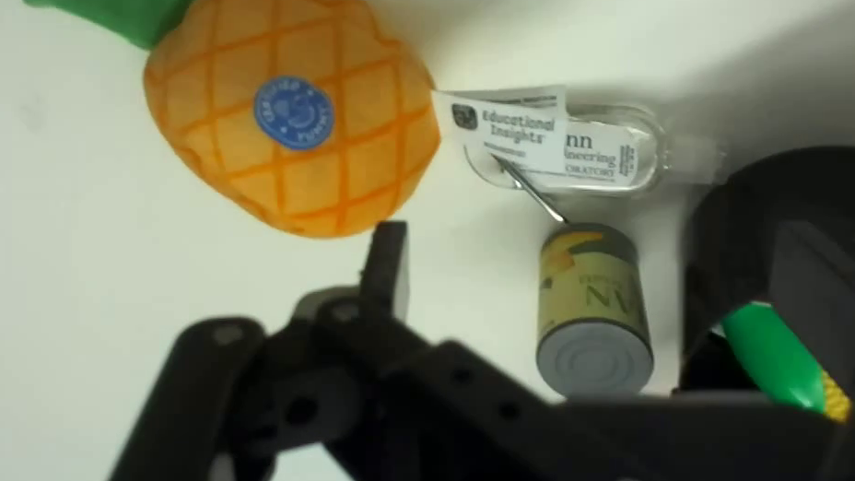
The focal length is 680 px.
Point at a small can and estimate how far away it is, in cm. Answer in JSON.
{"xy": [591, 303], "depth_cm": 25.4}
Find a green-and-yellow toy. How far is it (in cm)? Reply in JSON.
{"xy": [776, 358], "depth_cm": 25.5}
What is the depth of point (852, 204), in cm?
21.9
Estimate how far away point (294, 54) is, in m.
0.202
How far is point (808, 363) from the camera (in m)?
0.249
